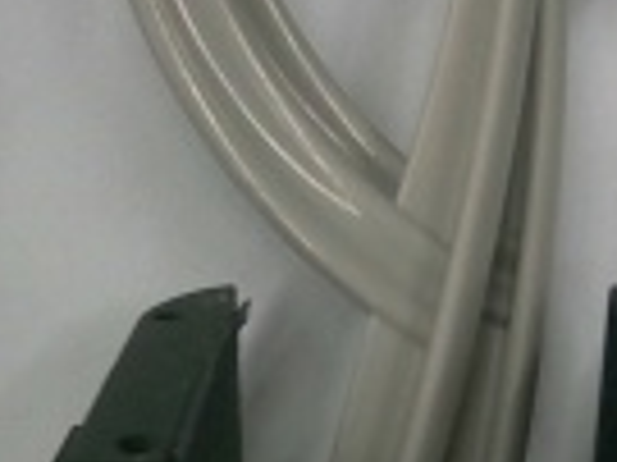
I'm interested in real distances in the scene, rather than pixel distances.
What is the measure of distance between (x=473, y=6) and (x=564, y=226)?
0.028 meters

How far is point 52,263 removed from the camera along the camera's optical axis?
122 mm

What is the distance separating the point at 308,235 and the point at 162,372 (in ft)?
0.114

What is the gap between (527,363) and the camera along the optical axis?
113 millimetres

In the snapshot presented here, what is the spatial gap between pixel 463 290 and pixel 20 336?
0.175 ft

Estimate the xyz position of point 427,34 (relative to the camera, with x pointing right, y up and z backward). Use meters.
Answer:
(0.015, 0.025, -0.126)

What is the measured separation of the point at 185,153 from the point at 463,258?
0.125ft

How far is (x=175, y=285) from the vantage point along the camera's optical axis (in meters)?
0.120

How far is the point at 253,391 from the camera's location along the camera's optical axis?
4.60 inches

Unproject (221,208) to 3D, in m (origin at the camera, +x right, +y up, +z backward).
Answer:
(-0.010, 0.003, -0.122)

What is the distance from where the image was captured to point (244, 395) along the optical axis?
117mm

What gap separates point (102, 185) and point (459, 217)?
4.4 centimetres

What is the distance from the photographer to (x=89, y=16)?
0.129 meters

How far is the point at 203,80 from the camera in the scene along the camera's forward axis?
4.55 inches

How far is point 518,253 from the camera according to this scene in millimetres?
114

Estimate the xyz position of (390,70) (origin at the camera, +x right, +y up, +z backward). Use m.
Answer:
(0.010, 0.020, -0.125)

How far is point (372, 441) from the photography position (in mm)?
91
